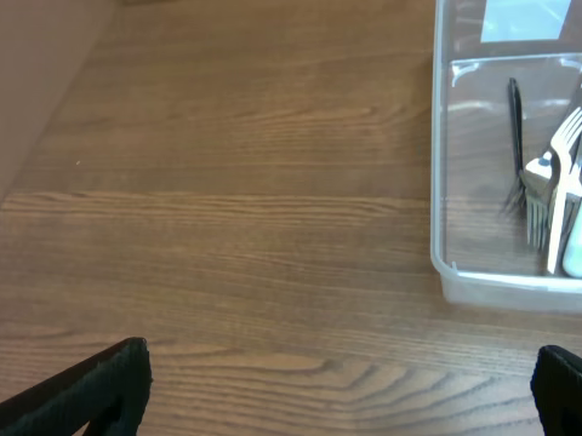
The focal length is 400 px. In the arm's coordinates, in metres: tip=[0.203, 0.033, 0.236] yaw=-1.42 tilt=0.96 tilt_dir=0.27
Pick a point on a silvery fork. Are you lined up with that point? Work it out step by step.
Silvery fork: pixel (565, 137)
Going straight down, the gripper lands at: (396, 408)
Error right in the picture ≈ 0.175 m
Error up in the picture ≈ 0.230 m
Picture right, in the arm's axes = (cos(yaw), sin(yaw)) = (cos(-1.42), sin(-1.42)) = (0.150, -0.989)
Picture up, in the arm's axes = (-sin(yaw), cos(yaw)) = (0.989, 0.150)
Move = error right × picture right + error up × picture up = 0.175 × (0.150, -0.989) + 0.230 × (0.989, 0.150) = (0.254, -0.139) m
Goal = tip + move = (0.203, 0.033) + (0.254, -0.139) = (0.457, -0.106) m
Length of the move = √(0.254² + (-0.139)²) = 0.290 m
Lined up (within 0.02 m)? 0.290 ≥ 0.02, so no
